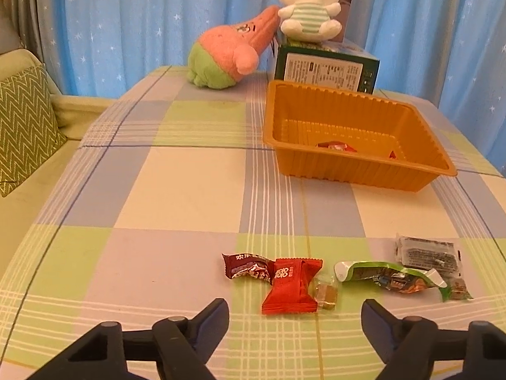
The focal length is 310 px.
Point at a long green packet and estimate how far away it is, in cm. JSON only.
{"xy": [387, 277], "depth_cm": 29.0}
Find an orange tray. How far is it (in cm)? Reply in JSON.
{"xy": [358, 170], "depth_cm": 40.1}
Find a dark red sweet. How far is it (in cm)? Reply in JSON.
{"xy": [247, 266], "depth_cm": 28.4}
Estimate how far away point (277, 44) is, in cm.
53.3
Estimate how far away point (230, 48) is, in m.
0.54
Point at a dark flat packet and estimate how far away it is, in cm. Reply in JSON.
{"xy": [427, 253], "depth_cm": 32.5}
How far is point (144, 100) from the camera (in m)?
0.53
